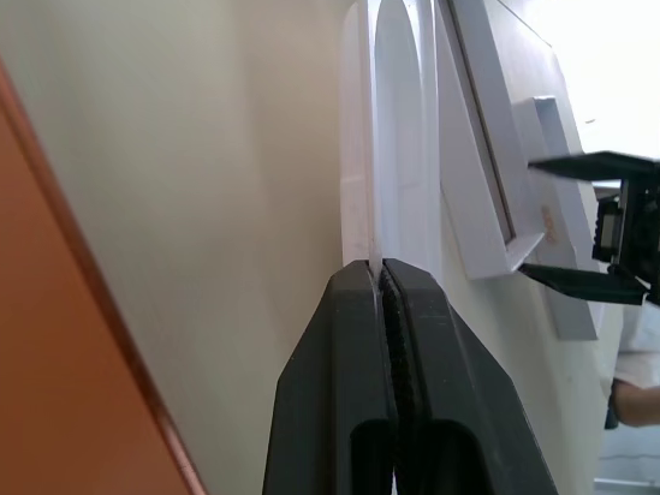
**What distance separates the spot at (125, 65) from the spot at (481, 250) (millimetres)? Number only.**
205

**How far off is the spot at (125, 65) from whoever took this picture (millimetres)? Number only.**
113

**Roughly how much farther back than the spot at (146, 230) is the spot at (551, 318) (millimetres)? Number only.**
281

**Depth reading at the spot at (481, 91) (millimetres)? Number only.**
327

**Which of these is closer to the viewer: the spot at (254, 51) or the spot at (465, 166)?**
spot at (254, 51)

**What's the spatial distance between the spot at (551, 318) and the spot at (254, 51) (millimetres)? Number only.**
339

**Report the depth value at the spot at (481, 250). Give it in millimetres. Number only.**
262

